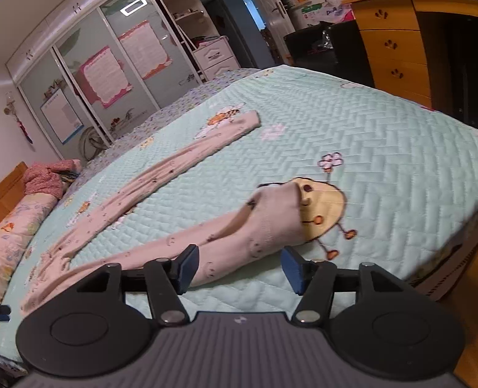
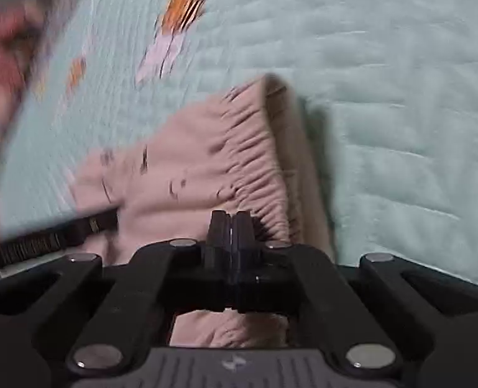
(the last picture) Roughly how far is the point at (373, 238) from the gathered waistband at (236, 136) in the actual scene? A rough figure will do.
0.06 meters
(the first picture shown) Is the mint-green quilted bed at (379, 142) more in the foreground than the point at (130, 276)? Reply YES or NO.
NO
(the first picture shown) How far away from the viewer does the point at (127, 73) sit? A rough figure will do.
2.04 meters
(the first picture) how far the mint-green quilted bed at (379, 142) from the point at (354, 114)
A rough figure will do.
0.09 meters
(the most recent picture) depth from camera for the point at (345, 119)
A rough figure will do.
0.16 meters
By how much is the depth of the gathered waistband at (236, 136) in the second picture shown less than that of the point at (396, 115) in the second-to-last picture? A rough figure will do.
0.11 meters
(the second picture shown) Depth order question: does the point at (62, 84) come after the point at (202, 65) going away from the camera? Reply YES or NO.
YES
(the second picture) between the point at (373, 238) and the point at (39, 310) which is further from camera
the point at (373, 238)
